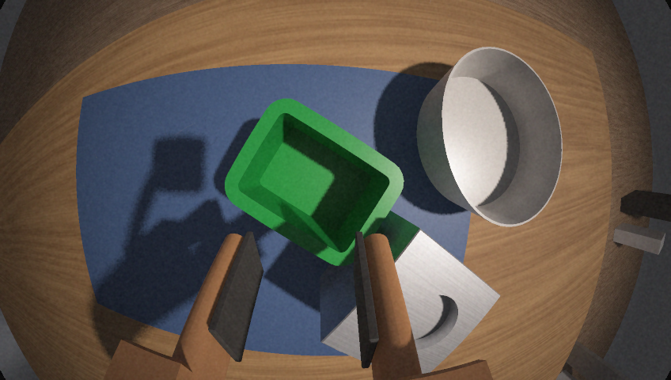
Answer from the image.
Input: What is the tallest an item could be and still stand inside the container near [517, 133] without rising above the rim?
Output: ~1.7 inches
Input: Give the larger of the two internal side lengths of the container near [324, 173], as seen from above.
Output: ~2.4 inches
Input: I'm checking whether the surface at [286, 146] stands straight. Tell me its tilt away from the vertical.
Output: ~89°
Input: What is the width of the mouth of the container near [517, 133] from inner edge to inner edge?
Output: ~4.4 inches
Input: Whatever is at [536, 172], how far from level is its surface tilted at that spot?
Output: ~83°
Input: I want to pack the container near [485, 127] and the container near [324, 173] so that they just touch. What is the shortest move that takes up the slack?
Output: ~1.1 inches
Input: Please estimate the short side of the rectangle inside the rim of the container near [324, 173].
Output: ~1.7 inches
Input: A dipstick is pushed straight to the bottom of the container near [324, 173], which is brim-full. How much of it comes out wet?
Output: ~1.6 inches
